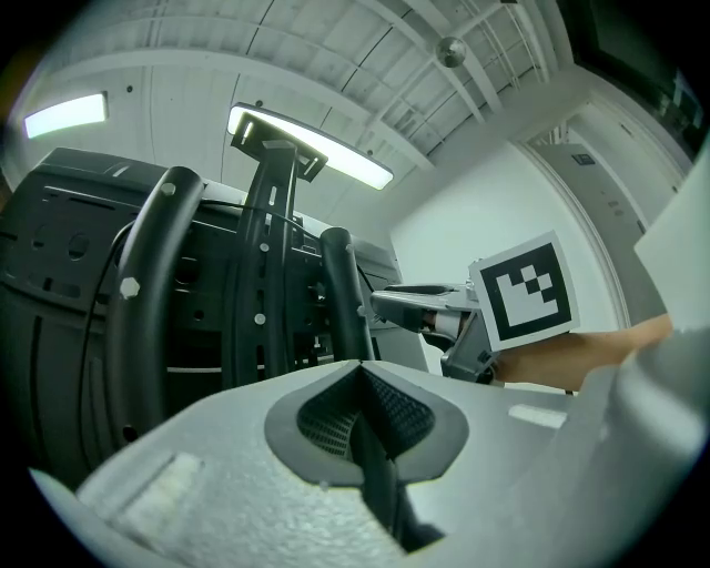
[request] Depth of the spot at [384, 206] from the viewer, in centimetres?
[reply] 184.1
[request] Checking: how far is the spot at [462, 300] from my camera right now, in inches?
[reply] 4.8
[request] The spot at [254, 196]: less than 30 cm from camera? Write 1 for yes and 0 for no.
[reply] 1
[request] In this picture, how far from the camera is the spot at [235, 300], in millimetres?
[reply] 147
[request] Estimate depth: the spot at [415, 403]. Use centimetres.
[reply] 6.0
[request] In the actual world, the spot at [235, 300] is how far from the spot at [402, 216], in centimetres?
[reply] 172.9
